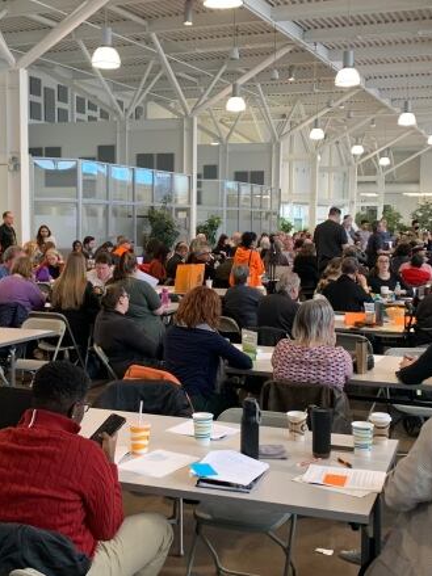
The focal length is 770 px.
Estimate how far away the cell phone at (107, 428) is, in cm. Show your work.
Edges: (121, 415), (96, 441)
Physical size across the line of sight ≈ 12.6 cm
Apparent size = √((121 − 96)² + (441 − 415)²) = 36 px
Distance from the camera = focal length × physical size / apparent size = 770 × 12.6 / 36 = 269.5 cm
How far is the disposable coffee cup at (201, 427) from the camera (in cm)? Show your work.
Edges: (203, 412), (203, 442)
Physical size across the line of sight ≈ 12.4 cm
Apparent size = 442 − 412 = 30 px
Distance from the camera = focal length × physical size / apparent size = 770 × 12.4 / 30 = 318.3 cm
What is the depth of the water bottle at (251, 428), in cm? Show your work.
Edges: (251, 397), (250, 457)
Physical size across the line of sight ≈ 22.3 cm
Apparent size = √((251 − 250)² + (457 − 397)²) = 60 px
Distance from the camera = focal length × physical size / apparent size = 770 × 22.3 / 60 = 286.2 cm
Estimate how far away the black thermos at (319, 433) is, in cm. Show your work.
Edges: (320, 407), (322, 458)
Physical size across the line of sight ≈ 19.3 cm
Apparent size = √((322 − 320)² + (458 − 407)²) = 51 px
Distance from the camera = focal length × physical size / apparent size = 770 × 19.3 / 51 = 291.4 cm
